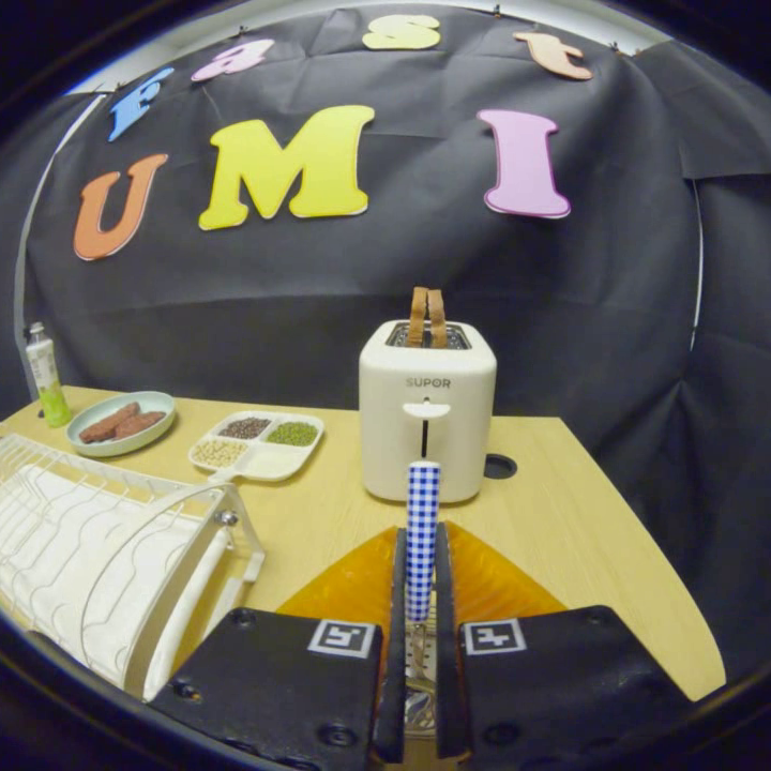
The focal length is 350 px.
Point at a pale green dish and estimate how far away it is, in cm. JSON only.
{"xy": [159, 403], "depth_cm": 46.9}
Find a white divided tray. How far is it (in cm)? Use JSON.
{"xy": [268, 462], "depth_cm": 36.7}
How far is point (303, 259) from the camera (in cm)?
52.3
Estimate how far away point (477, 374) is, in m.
0.268
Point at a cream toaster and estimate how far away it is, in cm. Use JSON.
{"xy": [425, 383], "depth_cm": 26.5}
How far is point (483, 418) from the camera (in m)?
0.293
